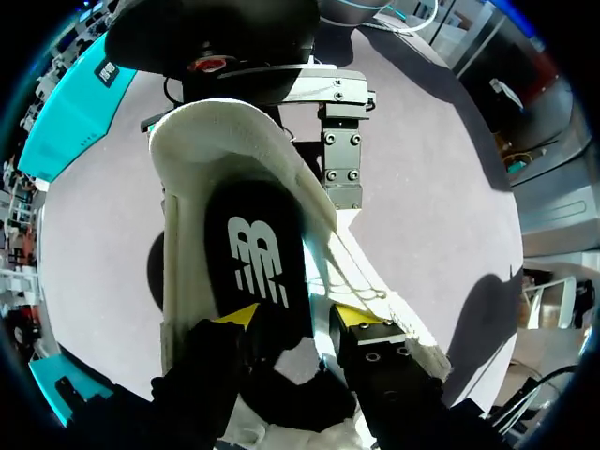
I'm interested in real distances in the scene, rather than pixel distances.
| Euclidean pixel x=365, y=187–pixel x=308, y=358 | 15.6 centimeters |
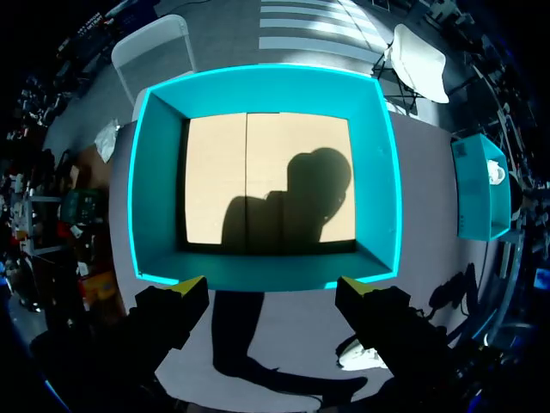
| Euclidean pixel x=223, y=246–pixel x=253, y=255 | 5.8 centimeters |
